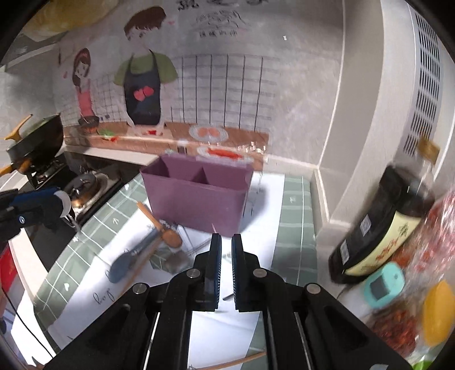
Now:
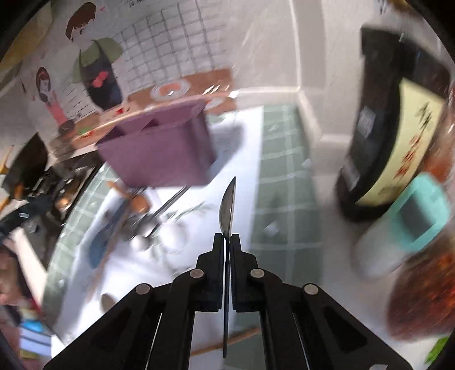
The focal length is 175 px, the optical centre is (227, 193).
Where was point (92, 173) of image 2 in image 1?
[115, 186]
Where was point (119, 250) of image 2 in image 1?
[146, 275]
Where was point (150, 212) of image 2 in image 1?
[182, 249]
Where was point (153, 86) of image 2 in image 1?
[194, 124]
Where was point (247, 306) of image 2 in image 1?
on the gripper
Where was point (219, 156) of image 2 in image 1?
[245, 214]
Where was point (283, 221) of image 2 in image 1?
[290, 277]
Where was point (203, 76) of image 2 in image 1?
[243, 133]
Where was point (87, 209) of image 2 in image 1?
[107, 222]
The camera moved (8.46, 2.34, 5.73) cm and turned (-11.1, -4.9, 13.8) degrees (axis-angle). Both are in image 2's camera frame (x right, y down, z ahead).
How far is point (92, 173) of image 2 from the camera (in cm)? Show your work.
Same point in image 1: (115, 186)
Lens distortion: too large to triangulate
Depth ≈ 36.5 cm
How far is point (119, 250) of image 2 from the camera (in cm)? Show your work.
Same point in image 1: (146, 275)
Lens distortion: too large to triangulate
Depth ≈ 21.8 cm
